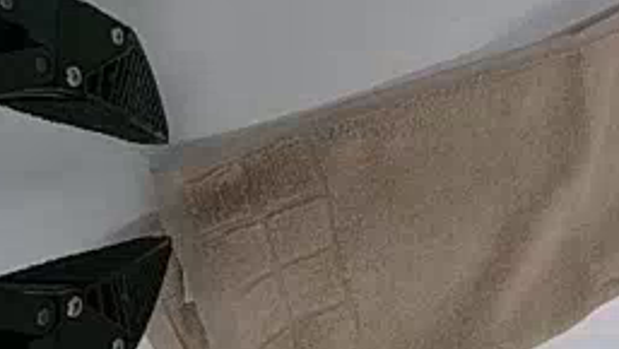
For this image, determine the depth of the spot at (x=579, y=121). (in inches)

About 10.8 in

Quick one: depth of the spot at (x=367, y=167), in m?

About 0.250 m

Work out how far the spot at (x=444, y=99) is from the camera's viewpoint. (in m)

About 0.252 m

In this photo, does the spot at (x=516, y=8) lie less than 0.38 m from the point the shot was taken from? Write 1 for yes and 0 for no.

1

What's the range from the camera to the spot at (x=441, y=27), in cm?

About 25.0 cm

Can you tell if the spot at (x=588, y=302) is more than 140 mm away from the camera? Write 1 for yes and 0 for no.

1

